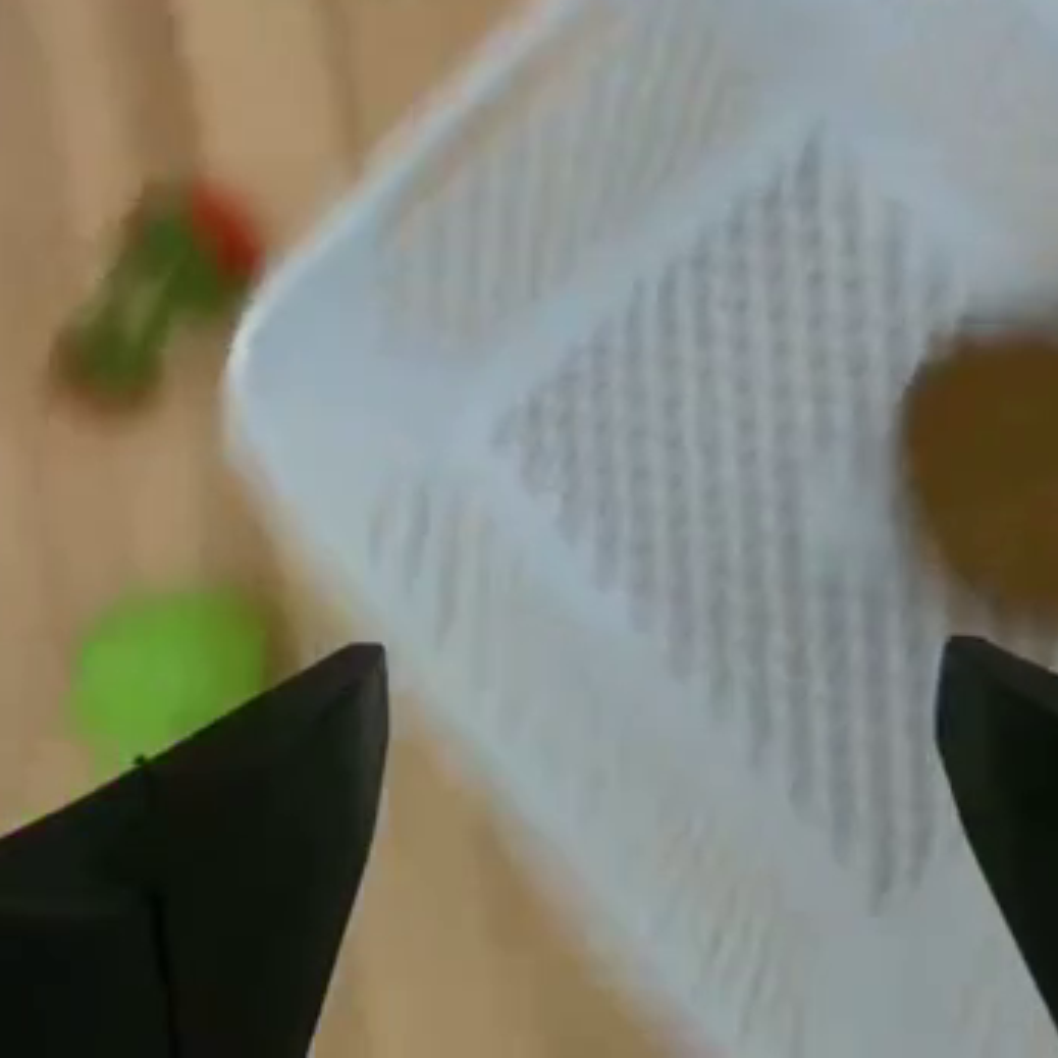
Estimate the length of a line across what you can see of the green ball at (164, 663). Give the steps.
Real size ≈ 5.2 cm
Endpoints: (75, 716), (257, 609)
Size in the image = √((257 − 75)² + (716 − 609)²) = 211 px
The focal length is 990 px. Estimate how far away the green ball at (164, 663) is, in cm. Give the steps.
Depth = focal length × real size / size in the image = 990 × 5.2 / 211 = 24.4 cm
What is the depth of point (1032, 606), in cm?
21.4
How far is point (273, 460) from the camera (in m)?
0.269
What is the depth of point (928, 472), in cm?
21.8
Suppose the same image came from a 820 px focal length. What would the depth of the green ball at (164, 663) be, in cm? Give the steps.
Depth = focal length × real size / size in the image = 820 × 5.2 / 211 = 20.2 cm
